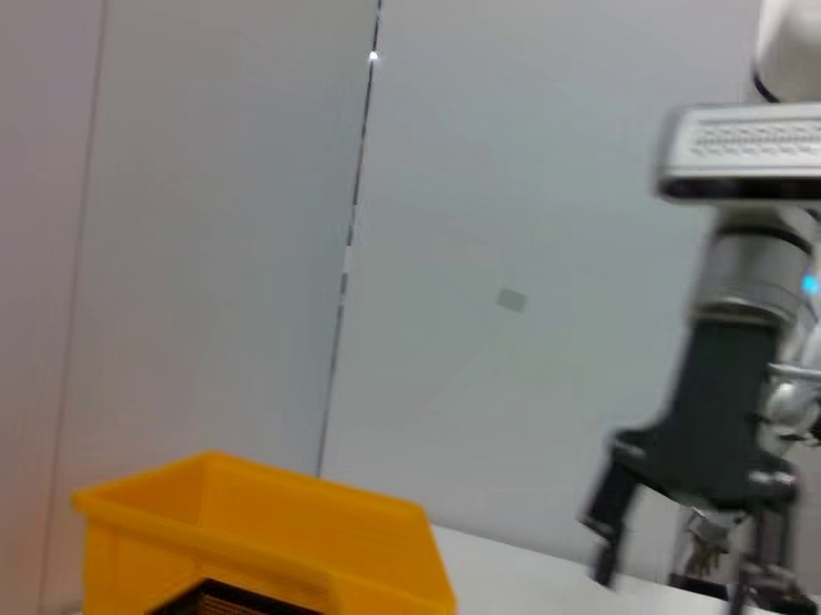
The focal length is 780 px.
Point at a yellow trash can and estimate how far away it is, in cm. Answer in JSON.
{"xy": [303, 543], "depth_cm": 56.8}
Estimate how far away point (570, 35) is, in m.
0.809
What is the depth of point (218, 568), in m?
0.449
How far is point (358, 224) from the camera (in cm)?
89.0
